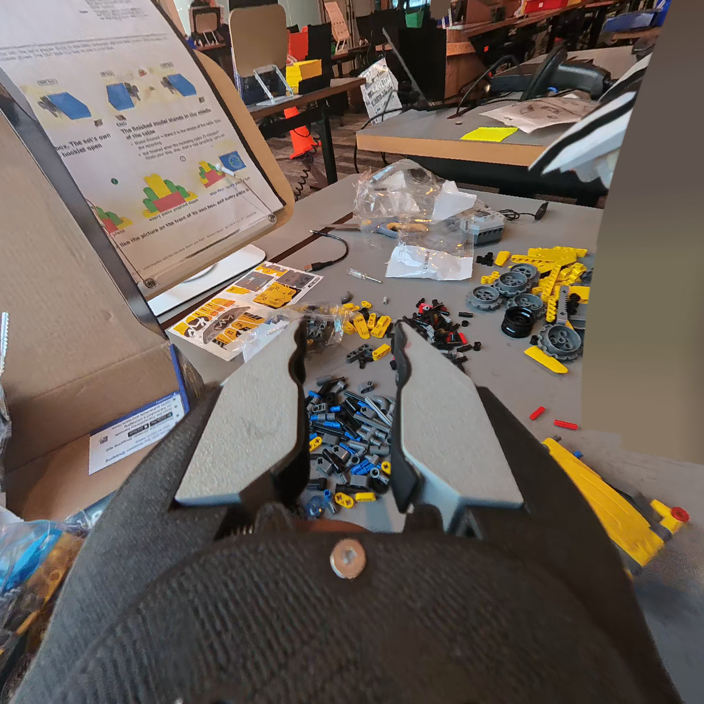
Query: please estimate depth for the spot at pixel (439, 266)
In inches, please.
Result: 15.8 inches.
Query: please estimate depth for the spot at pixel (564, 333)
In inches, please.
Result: 11.6 inches.
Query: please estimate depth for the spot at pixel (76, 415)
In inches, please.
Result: 11.2 inches.
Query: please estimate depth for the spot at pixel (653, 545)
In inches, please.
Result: 6.9 inches.
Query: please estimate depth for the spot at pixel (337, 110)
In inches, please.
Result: 182.8 inches.
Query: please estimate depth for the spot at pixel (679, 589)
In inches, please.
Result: 6.8 inches.
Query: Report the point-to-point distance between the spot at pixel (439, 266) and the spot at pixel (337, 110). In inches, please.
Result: 221.6 inches.
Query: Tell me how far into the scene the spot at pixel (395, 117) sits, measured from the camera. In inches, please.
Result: 30.2 inches.
